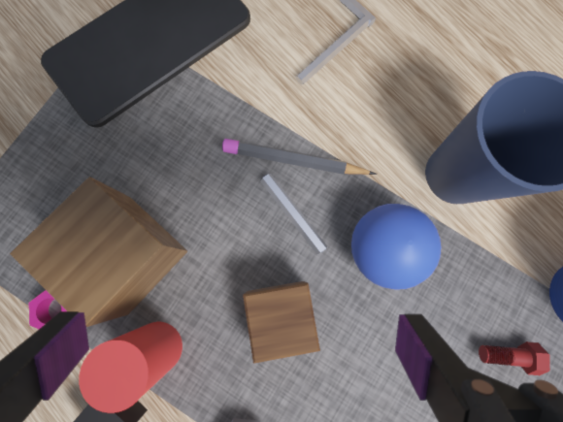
What's the depth to the ball at pixel (396,246) (metres)? Format: JSON
Answer:
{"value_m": 0.207}
Which one's nearer, the surface at (291,106) or the cup at pixel (520,138)? Format: JSON
Answer:
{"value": "cup at pixel (520,138)"}
Tell me: the surface at (292,376) or the cylinder at pixel (128,366), which is nearer the camera? Format: JSON
Answer:
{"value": "cylinder at pixel (128,366)"}
what is distance of the block at pixel (281,321) to the camera
Answer in metres. Format: JSON
Answer:
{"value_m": 0.213}
Are the camera and the surface at (276,152) separated by more than 0.62 meters? Format: JSON
Answer:
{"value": false}
